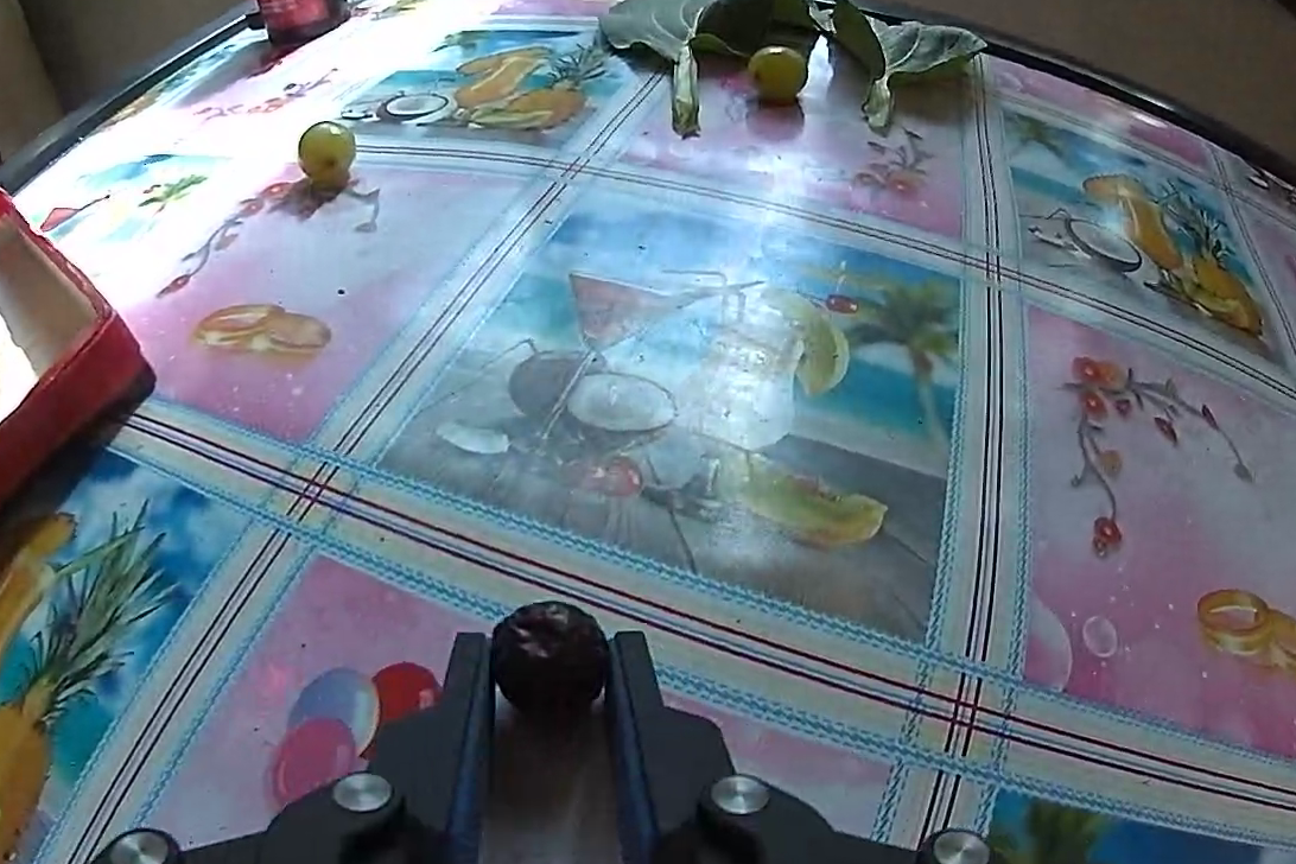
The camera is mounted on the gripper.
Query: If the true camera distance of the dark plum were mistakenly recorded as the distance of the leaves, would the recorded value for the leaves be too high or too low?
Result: too low
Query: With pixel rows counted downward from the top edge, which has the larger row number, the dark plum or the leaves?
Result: the dark plum
